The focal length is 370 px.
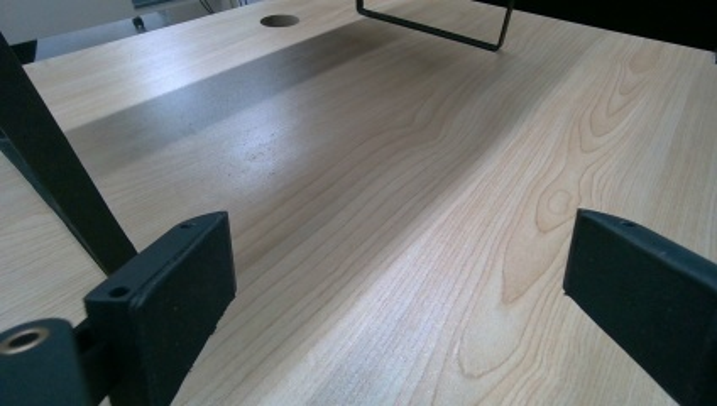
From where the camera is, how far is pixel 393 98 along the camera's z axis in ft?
1.008

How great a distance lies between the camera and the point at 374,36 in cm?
42.2

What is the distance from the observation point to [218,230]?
90mm

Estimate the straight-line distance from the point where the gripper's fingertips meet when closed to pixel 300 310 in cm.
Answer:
7.0

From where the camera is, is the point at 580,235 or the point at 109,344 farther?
the point at 580,235

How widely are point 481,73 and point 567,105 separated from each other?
85mm

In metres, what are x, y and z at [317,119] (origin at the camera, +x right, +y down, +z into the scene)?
(-0.030, -0.064, 0.279)

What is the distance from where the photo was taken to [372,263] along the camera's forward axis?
17.8 centimetres

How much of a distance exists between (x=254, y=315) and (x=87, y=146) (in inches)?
7.34

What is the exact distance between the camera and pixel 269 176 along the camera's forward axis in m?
0.226

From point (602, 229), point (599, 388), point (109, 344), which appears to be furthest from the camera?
point (599, 388)

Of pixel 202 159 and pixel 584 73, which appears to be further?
pixel 584 73

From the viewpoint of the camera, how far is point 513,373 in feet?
0.461

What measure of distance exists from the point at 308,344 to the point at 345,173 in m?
0.113

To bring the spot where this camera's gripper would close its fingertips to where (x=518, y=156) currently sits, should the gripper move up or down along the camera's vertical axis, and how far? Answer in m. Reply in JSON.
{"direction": "up", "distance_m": 0.038}

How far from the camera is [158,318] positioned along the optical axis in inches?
2.54

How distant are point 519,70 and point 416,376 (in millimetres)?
328

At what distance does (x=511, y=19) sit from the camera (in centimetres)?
48.2

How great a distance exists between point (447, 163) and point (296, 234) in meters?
0.112

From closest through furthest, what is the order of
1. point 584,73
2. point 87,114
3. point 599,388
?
point 599,388, point 87,114, point 584,73

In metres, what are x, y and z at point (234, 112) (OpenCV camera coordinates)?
(-0.096, -0.070, 0.285)

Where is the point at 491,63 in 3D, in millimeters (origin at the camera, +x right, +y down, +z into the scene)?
(137, -142, 372)

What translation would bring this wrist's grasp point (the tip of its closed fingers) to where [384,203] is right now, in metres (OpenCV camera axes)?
(0.005, -0.006, 0.098)

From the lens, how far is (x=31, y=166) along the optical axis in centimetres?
10.3

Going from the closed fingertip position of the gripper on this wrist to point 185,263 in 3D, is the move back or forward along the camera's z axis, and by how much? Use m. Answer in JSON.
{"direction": "back", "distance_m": 0.039}

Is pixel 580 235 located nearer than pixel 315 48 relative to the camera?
Yes

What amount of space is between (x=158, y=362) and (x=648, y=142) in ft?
1.080
